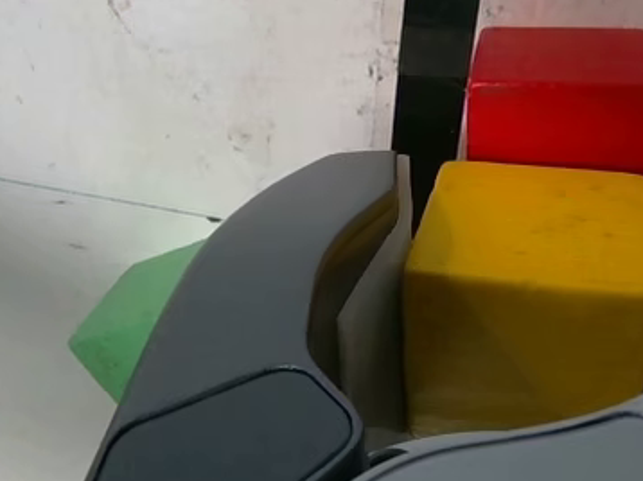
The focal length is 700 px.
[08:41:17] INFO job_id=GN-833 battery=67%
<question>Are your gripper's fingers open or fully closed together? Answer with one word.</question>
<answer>Open</answer>
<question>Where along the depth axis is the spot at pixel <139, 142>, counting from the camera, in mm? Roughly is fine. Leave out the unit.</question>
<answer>212</answer>
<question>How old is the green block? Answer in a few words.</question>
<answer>Can't tell from the photo</answer>
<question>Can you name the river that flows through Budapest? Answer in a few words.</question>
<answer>The Danube River</answer>
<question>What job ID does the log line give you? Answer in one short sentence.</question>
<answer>The job ID is GN-833.</answer>
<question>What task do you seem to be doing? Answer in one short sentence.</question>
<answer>I seem to be picking up or placing a yellow block.</answer>
